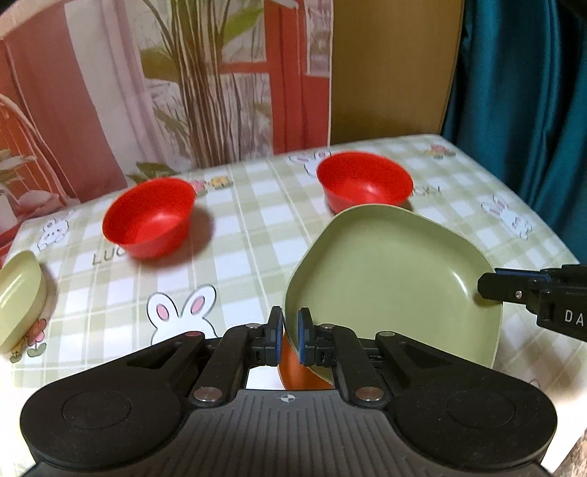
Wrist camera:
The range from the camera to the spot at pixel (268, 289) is 246 mm.
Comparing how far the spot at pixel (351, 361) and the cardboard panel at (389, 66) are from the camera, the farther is the cardboard panel at (389, 66).
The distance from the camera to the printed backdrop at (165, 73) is 298 mm.
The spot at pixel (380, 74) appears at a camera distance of 398 mm.
